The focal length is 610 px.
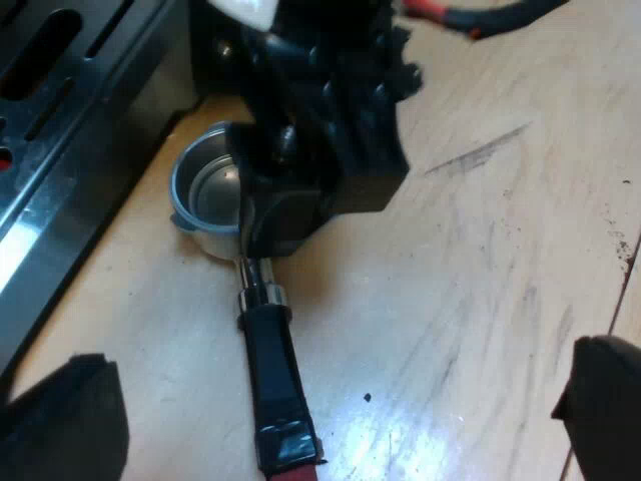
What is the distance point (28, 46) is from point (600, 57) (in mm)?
313

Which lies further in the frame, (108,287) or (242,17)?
(108,287)

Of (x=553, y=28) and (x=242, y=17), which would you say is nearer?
(x=242, y=17)

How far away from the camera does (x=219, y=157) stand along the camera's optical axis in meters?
0.307

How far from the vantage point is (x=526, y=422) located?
0.928 feet

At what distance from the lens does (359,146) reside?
160mm

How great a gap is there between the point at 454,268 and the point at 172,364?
14.8 cm

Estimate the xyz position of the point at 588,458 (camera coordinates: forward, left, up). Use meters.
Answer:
(0.102, -0.043, -0.034)

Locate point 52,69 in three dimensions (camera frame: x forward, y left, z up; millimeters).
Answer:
(285, 128, 87)

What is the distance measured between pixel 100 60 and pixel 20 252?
0.098 m

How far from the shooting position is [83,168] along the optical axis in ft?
0.890

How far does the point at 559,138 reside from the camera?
1.121 feet

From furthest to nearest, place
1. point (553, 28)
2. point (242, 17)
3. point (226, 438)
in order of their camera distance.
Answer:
point (553, 28), point (226, 438), point (242, 17)

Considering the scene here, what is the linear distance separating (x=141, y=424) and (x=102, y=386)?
197 mm

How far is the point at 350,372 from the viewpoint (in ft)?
0.954

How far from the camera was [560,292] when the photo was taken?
1.009 ft

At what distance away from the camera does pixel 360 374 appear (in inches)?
11.44
